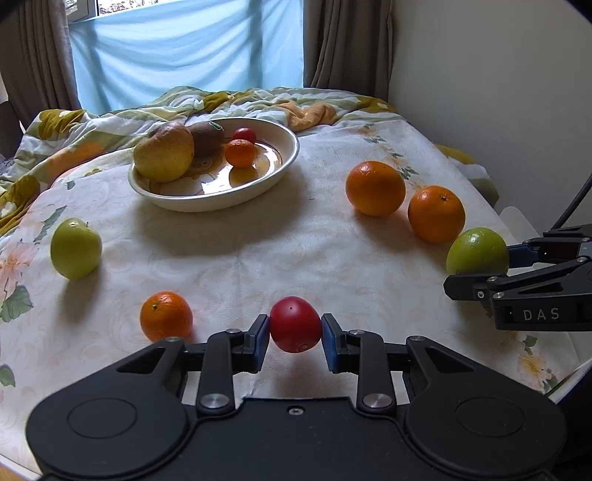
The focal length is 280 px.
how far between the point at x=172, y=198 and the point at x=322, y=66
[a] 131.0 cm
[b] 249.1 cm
a
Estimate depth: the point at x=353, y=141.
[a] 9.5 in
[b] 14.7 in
b
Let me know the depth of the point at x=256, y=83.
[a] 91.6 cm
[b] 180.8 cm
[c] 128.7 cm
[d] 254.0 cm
c
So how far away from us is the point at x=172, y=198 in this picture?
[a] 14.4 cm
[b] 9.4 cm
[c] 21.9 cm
c
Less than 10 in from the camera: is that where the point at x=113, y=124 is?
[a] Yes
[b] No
b
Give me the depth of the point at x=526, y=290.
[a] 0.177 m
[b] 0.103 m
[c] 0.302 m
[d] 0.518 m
b
